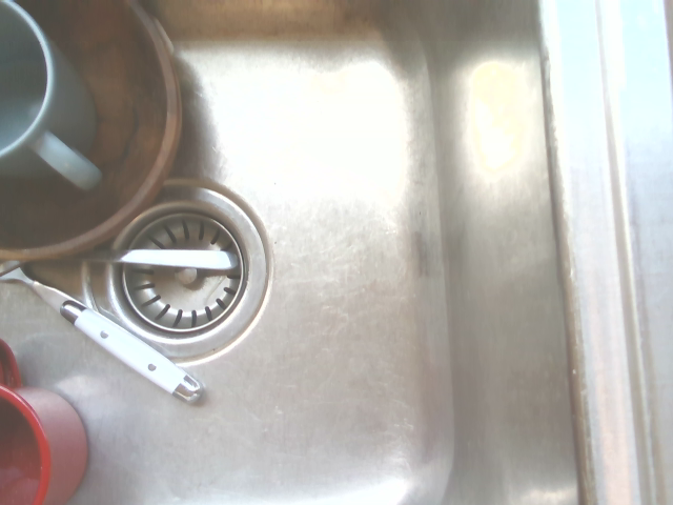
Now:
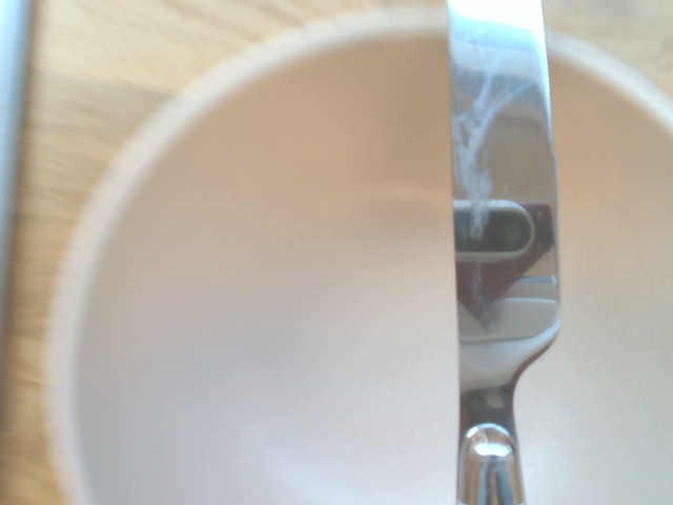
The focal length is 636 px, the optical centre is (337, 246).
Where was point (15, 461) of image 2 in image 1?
out of view
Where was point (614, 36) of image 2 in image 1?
out of view
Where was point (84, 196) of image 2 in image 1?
out of view
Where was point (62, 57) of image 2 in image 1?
out of view
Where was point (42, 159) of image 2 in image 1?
out of view
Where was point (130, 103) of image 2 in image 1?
out of view
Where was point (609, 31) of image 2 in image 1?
out of view
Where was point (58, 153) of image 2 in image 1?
out of view
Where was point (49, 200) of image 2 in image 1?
out of view
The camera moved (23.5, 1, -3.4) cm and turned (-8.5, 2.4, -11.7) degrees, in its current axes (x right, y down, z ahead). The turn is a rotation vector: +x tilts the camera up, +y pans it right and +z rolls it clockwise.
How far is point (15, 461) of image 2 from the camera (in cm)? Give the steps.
Same point in image 1: out of view, so can't triangulate
Estimated depth ≈ 25.4 cm
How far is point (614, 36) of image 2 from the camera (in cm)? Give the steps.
Same point in image 1: out of view, so can't triangulate
Estimated depth ≈ 24.6 cm
